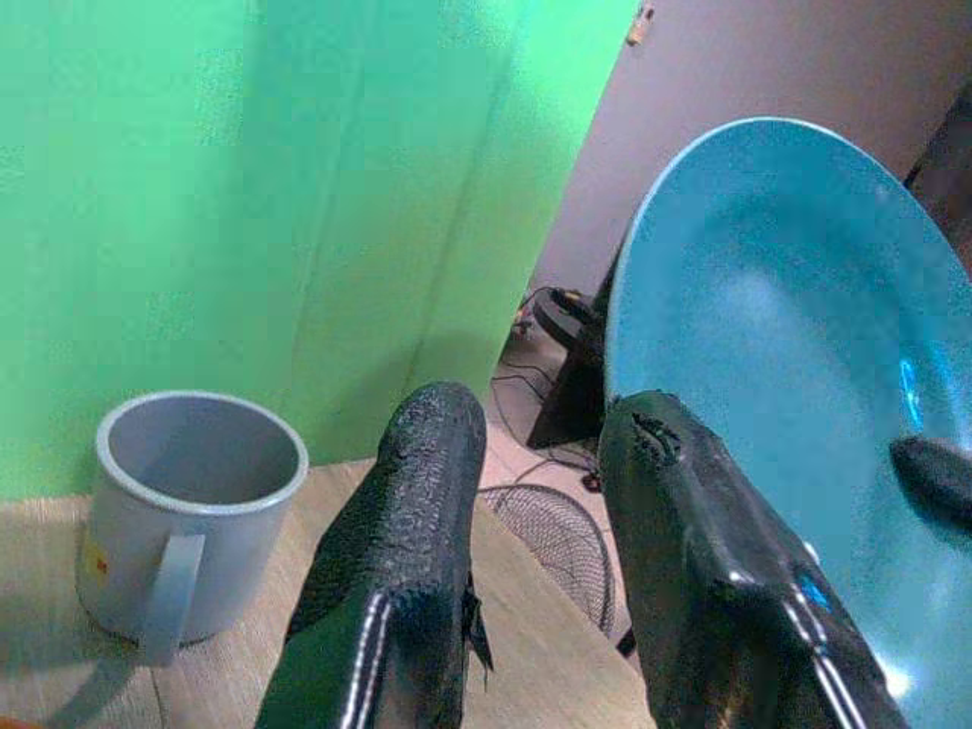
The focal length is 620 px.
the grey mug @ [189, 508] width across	8.1cm
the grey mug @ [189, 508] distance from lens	24.6cm
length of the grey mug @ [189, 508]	11.6cm
